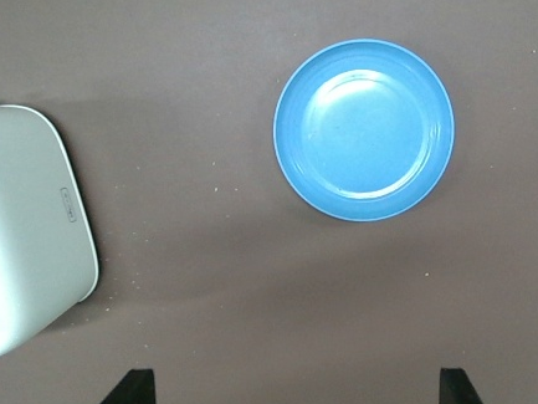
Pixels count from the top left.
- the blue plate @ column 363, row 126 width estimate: 8 inches
